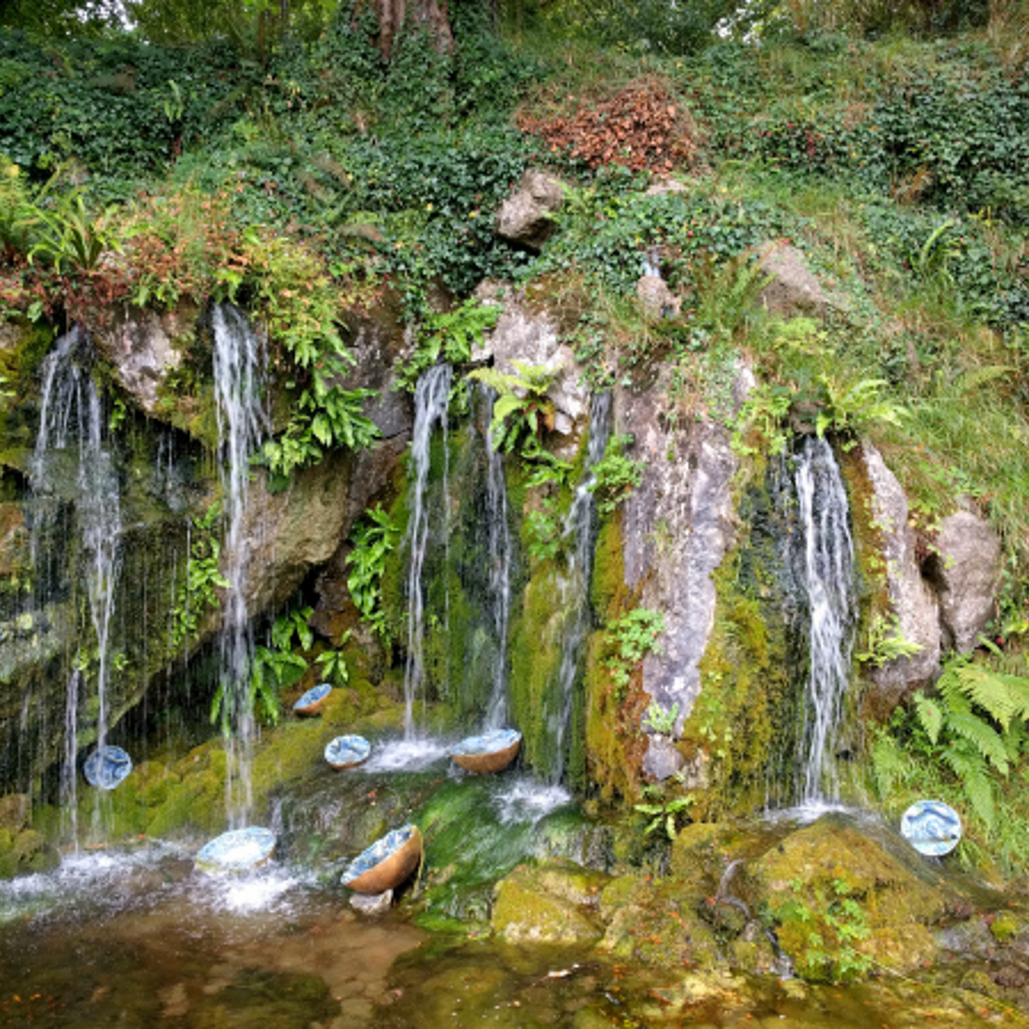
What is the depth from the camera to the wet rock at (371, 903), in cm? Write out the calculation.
Opposite edges: (348, 902), (393, 898)
Actual span across the view ~ 32.1 cm
Span in the image = sqrt((393 - 348)**2 + (902 - 898)**2) = 45 px
Focal length ~ 790 px
Distance = focal length * actual span / span in the image = 790 * 32.1 / 45 = 563.5 cm
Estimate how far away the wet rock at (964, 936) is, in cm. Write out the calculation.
Opposite edges: (934, 937), (994, 938)
Actual span across the view ~ 36.8 cm
Span in the image = sqrt((994 - 934)**2 + (938 - 937)**2) = 60 px
Distance = focal length * actual span / span in the image = 790 * 36.8 / 60 = 484.5 cm
